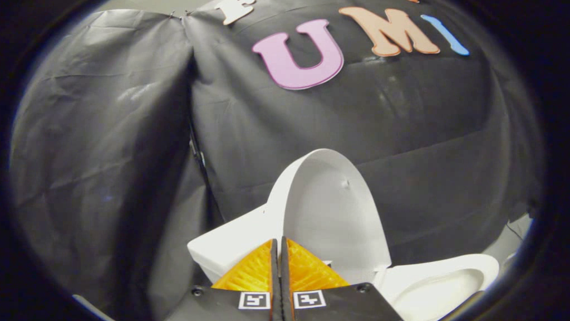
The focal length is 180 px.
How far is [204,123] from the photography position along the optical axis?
65.3 cm

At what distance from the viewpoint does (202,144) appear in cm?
66.1

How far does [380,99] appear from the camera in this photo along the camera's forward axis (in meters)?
0.495

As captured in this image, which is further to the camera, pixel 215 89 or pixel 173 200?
pixel 215 89

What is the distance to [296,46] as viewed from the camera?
20.98 inches

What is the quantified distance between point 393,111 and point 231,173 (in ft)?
2.025

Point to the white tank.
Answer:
[224,249]

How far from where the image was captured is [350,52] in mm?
480

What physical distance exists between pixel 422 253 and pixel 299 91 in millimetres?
877

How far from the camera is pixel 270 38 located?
0.549 m

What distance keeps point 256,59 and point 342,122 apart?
420 millimetres

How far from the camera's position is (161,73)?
50.1 cm

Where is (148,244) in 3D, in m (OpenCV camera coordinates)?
(-0.366, 0.253, 0.334)

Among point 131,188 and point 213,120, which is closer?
point 131,188

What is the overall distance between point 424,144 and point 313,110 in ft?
1.321

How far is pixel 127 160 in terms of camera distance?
36.4 cm

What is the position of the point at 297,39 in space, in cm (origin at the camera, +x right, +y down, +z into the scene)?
(4.9, -50.7, 52.4)

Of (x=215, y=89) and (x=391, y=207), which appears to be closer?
(x=391, y=207)
